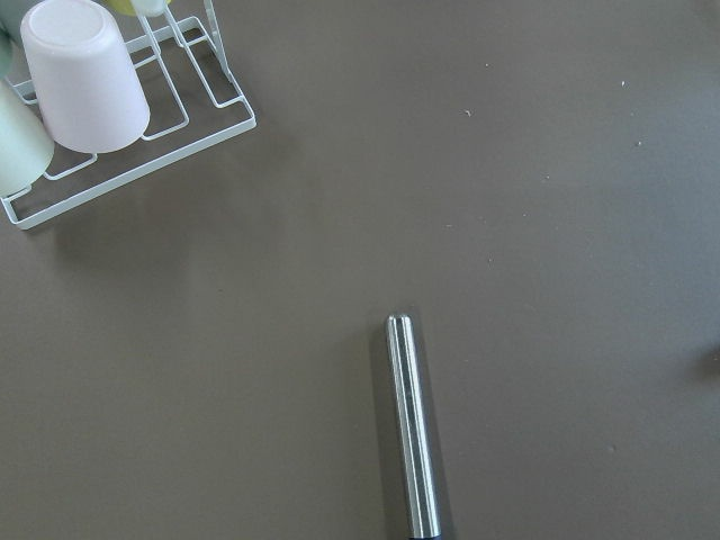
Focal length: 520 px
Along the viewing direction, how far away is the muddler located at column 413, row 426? 41.5cm
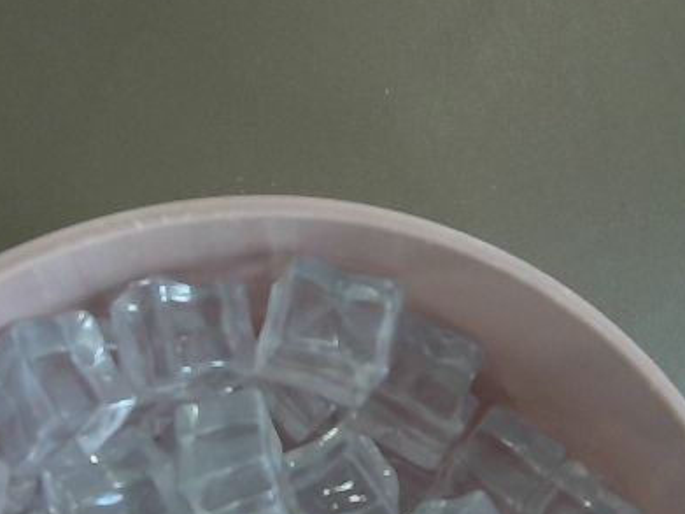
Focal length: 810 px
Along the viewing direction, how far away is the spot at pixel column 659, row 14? 28.3cm
